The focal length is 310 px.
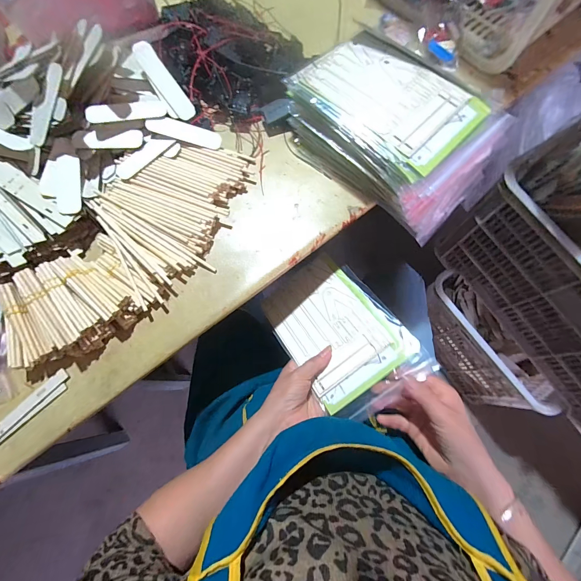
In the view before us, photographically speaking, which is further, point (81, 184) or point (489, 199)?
point (489, 199)

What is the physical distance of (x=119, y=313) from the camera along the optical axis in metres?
0.372

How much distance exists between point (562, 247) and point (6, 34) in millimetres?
1078

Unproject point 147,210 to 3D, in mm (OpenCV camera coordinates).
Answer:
(-196, -110, 421)

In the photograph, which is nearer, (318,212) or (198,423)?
(318,212)

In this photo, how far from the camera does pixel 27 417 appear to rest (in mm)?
367

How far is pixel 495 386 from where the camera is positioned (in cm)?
85.3

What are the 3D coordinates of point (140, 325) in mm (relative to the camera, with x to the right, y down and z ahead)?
(-195, 45, 401)

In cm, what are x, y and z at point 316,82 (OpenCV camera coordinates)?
(3.3, -26.8, 39.7)

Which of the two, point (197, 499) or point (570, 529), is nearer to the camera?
point (197, 499)

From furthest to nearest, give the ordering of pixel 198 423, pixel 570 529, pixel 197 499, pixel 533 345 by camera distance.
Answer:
1. pixel 570 529
2. pixel 533 345
3. pixel 198 423
4. pixel 197 499

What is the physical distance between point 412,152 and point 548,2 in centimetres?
28.5

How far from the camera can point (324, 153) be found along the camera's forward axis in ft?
1.468

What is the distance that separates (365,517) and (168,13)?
778 mm

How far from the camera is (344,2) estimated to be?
0.557 meters

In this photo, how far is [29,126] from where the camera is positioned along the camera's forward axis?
1.420 feet

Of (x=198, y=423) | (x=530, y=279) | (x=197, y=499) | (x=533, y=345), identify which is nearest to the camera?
(x=197, y=499)

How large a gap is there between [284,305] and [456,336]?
2.083 ft

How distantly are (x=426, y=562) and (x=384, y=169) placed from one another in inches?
14.72

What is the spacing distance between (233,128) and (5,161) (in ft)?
1.053

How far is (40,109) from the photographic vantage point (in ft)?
1.347

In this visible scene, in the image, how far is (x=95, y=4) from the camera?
0.471 meters

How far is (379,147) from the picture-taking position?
37.3cm
